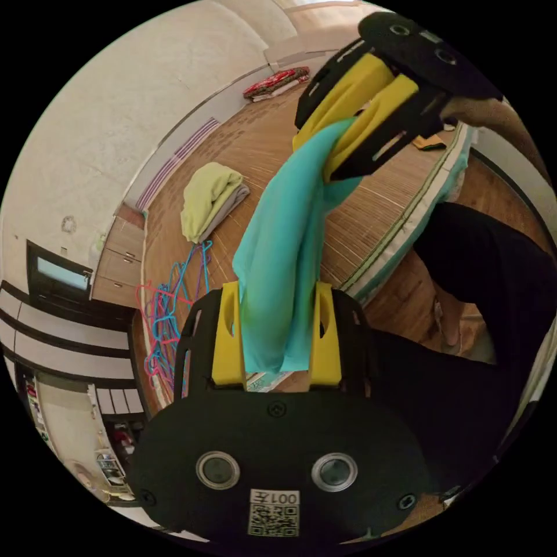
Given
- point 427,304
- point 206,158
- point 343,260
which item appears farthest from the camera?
point 206,158

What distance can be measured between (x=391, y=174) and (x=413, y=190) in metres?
0.063

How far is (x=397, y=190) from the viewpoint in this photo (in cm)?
25.1

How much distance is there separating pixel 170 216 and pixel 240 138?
62.9 centimetres

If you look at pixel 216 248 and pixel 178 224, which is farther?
pixel 178 224

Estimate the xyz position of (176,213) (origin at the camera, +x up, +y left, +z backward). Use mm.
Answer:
(397, 613, -779)

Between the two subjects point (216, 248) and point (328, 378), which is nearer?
point (328, 378)

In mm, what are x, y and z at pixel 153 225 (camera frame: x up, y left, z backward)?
(453, 1029, -1020)

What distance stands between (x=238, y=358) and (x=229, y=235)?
17.24 inches

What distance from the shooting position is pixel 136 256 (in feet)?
4.272

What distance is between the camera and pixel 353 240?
0.882 feet

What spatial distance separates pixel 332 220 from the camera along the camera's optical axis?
0.296 meters

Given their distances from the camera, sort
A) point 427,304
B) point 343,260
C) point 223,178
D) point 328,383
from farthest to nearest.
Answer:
point 427,304 > point 223,178 > point 343,260 > point 328,383

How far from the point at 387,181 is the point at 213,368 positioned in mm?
412

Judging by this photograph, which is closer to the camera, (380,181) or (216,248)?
(380,181)

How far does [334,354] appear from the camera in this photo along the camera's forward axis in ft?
0.231

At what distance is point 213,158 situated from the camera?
79.6 centimetres

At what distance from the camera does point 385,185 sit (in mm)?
266

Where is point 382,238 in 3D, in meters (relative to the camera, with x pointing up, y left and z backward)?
(0.077, -0.173, -0.248)

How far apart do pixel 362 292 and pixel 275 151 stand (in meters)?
0.567

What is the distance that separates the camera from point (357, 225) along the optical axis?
273 mm

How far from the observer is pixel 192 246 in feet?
1.647

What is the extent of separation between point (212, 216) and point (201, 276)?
0.186 meters
